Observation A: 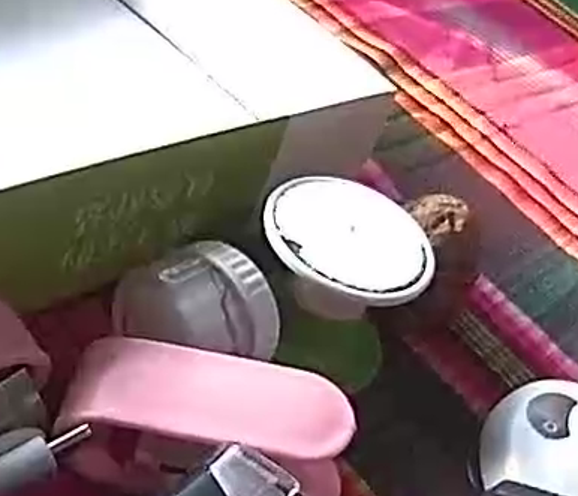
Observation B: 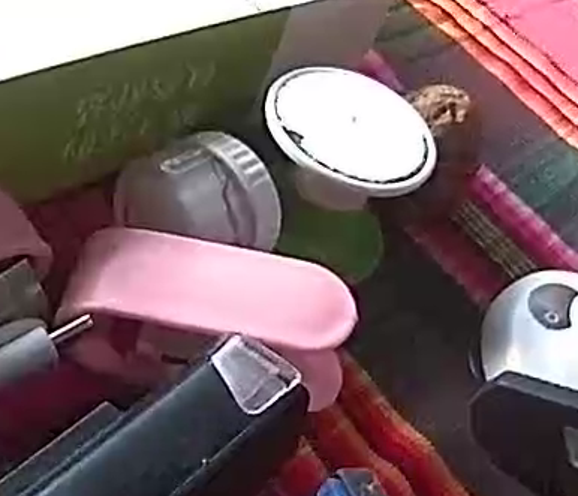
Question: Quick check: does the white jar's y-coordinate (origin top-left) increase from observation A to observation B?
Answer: no

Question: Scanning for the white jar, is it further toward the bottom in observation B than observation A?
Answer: no

